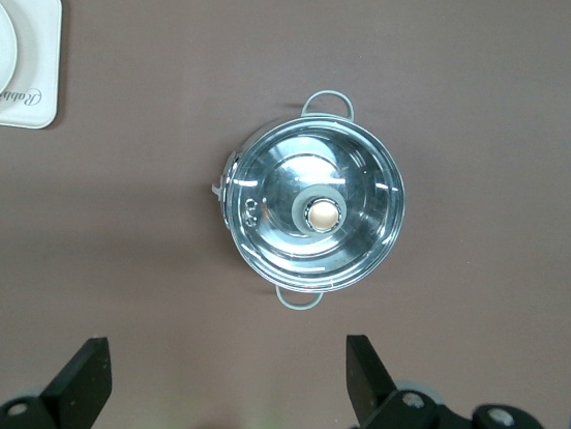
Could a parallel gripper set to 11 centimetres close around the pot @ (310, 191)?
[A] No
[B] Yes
[A]
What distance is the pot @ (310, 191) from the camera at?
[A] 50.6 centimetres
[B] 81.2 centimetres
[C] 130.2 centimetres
[A]
